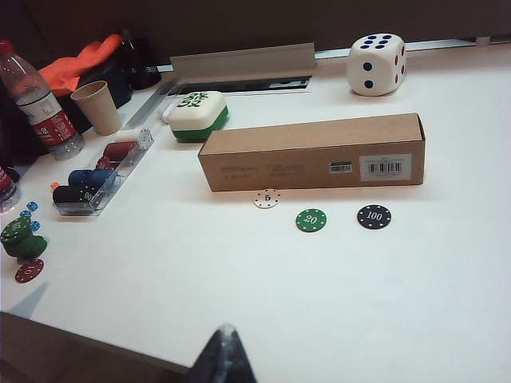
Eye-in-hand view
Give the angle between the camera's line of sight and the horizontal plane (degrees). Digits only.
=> 39
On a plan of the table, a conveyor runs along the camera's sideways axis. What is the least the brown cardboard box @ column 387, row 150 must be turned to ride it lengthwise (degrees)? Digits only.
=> 12
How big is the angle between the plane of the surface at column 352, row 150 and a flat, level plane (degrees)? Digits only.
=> 86
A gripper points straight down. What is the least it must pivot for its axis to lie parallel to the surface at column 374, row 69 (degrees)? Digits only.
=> 1
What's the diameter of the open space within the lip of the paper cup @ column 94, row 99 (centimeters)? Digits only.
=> 5.9
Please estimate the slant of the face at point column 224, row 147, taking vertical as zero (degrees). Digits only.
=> 90
